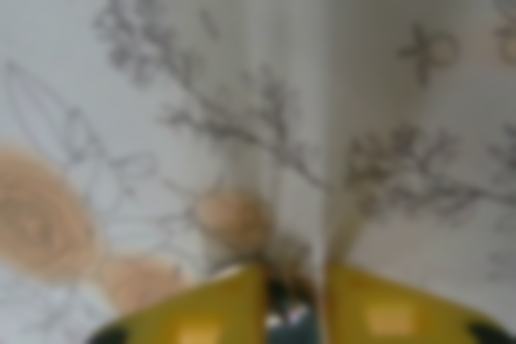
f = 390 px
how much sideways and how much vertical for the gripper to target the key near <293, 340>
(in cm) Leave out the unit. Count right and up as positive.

(0.0, -1.8)

